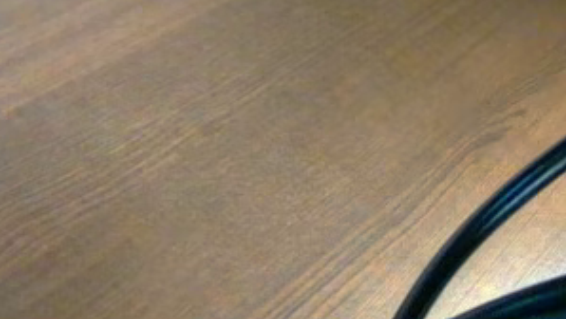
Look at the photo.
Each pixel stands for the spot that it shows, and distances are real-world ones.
Operator: How far do you reckon the spot at pixel (52, 126) is from the spot at pixel (29, 221)?
Robot: 0.079 meters
Operator: Less than 0.3 meters between the lens and the spot at pixel (443, 111)?
Robot: no
Operator: What's the spatial distance between the spot at pixel (496, 285) and the spot at pixel (367, 12)?
Robot: 0.310 meters
